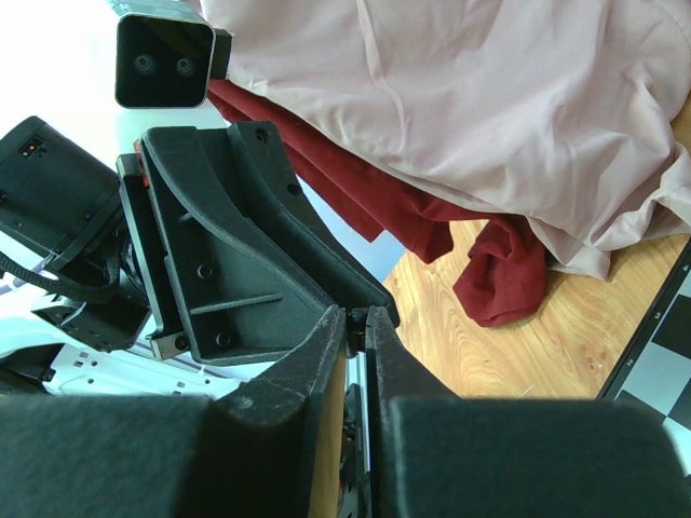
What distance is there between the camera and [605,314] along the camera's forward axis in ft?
1.031

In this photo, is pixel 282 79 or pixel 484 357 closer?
pixel 282 79

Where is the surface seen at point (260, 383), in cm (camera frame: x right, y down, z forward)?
(-1.5, 2.3, 8.7)

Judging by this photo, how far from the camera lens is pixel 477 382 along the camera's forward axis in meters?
0.411

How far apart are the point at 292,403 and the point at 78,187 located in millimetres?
234

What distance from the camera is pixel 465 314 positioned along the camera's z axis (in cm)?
48.1

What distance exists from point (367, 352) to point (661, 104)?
34.8 centimetres

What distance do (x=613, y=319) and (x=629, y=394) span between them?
0.223 ft

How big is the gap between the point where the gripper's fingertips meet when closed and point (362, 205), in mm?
263

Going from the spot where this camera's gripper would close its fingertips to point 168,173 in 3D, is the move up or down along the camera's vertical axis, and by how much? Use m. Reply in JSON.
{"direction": "up", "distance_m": 0.053}

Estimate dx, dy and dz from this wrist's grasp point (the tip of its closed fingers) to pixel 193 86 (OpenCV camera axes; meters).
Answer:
(-0.076, -0.100, 0.074)

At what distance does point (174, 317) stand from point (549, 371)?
0.269 m

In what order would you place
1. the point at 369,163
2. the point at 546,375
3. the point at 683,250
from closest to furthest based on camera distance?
the point at 683,250
the point at 546,375
the point at 369,163

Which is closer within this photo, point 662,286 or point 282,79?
point 662,286

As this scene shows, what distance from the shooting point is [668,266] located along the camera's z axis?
0.934ft

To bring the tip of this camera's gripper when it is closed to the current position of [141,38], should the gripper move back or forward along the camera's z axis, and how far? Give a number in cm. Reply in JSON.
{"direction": "forward", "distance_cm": 4.7}

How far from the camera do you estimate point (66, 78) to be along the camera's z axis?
67.4cm

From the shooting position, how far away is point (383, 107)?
1.113ft

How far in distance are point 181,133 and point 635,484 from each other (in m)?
0.202

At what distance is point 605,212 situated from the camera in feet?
0.989

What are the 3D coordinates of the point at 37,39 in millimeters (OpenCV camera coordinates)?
(-416, -298, 652)

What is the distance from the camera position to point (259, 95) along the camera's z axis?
370 mm

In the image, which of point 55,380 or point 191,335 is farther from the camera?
point 55,380

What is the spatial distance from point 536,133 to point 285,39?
195 mm

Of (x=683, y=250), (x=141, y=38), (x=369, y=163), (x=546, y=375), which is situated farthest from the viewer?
(x=369, y=163)

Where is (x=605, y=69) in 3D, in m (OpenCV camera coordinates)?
(0.194, -0.142, 0.331)

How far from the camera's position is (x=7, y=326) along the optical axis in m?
0.396
